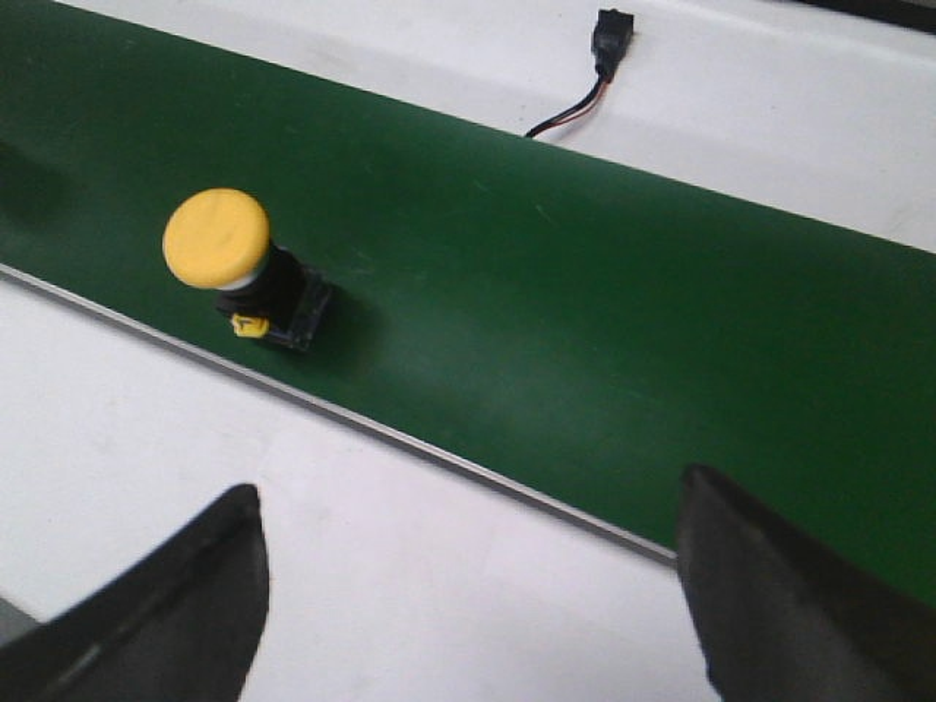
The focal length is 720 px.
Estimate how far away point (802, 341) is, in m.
0.28
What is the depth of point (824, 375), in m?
0.28
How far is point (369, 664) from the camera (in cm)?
33.5
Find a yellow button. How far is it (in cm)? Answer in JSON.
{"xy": [215, 240], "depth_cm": 25.4}
